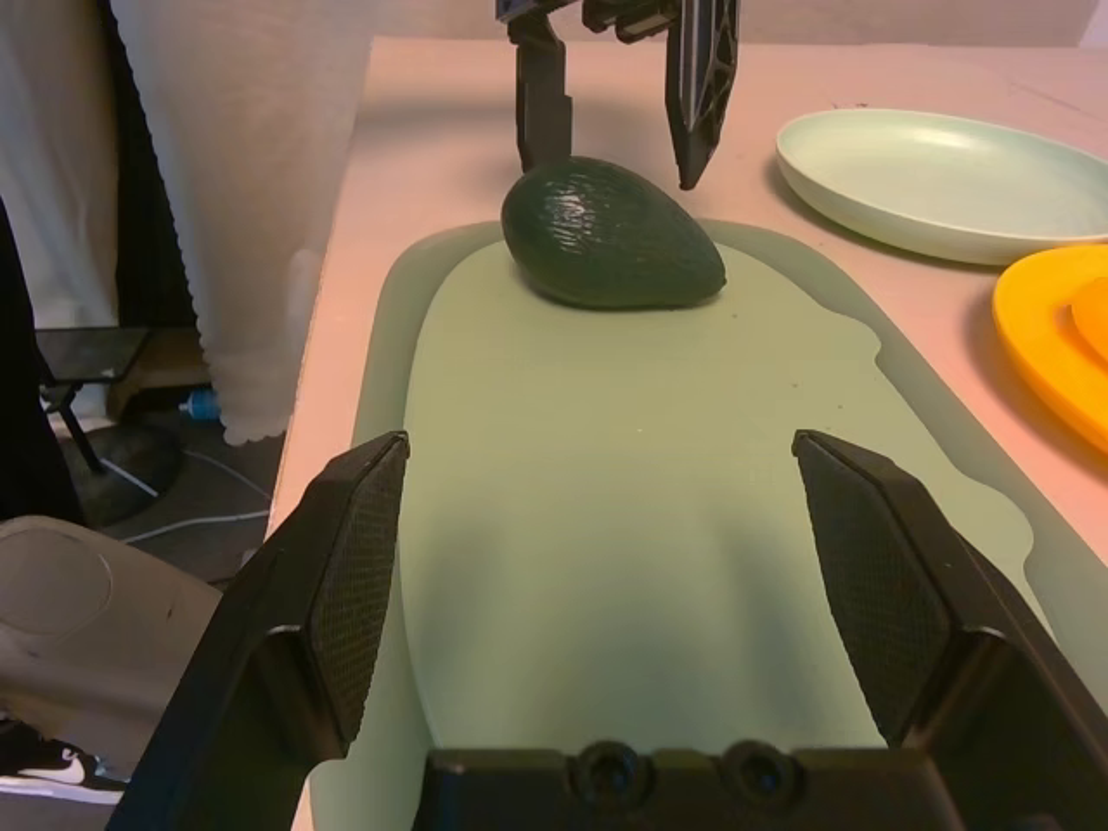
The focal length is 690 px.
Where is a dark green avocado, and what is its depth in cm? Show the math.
Position in the image: (598, 241)
Endpoints: (504, 233), (705, 233)
Apparent span = 705 - 504 = 201 px
Real span ≈ 8.6 cm
Distance = focal length * real span / apparent span = 690 * 8.6 / 201 = 29.5 cm
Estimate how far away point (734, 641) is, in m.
0.185
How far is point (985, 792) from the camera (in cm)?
7.9
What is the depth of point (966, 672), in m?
0.079
